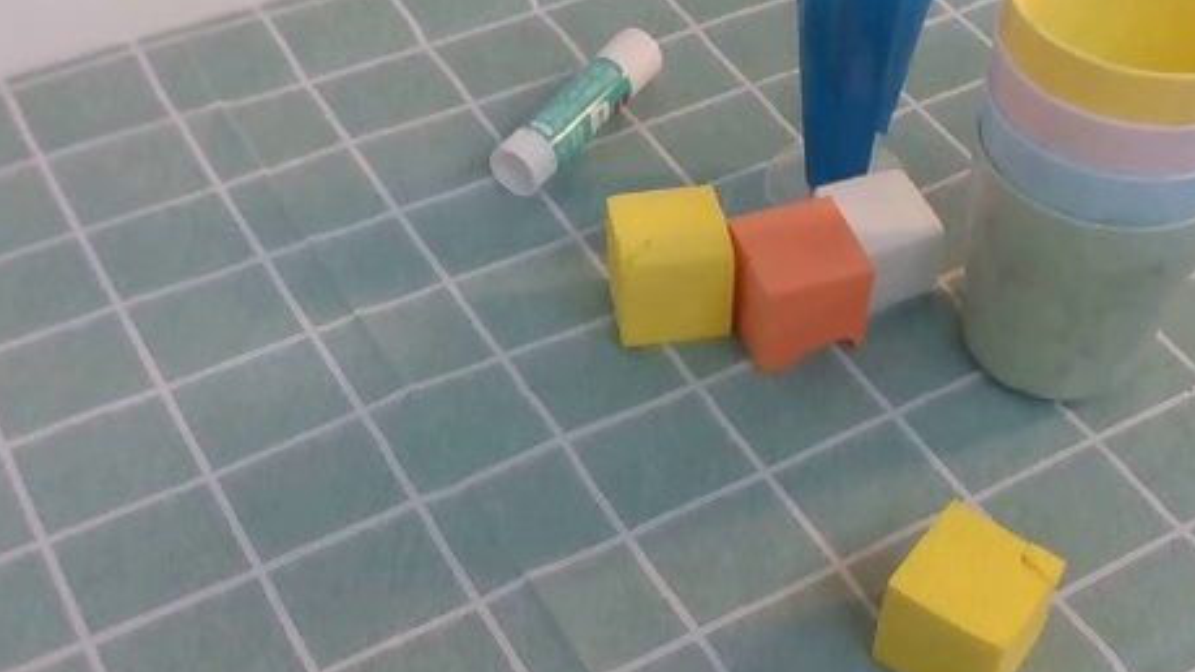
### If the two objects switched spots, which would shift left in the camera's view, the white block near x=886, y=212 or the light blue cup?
The light blue cup

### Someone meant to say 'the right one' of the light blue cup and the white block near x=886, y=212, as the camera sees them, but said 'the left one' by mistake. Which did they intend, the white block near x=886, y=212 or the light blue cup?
The light blue cup

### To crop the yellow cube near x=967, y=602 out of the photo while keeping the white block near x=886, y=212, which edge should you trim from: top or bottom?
Bottom

